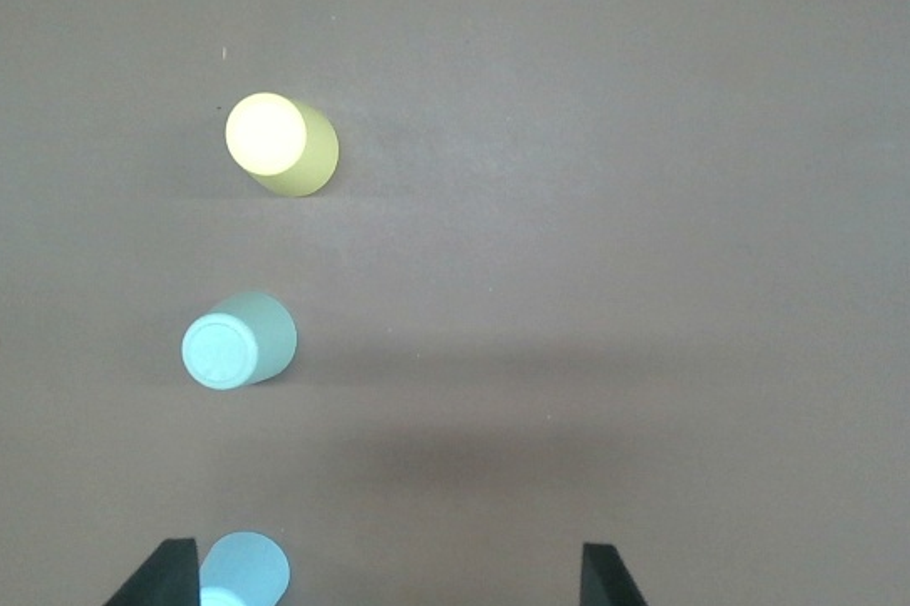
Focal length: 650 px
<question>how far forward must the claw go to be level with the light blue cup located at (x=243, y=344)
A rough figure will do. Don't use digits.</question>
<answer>Thirty-one centimetres.</answer>
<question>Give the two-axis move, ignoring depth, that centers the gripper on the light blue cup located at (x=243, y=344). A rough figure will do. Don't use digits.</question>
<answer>Thirteen centimetres left / one centimetre up.</answer>
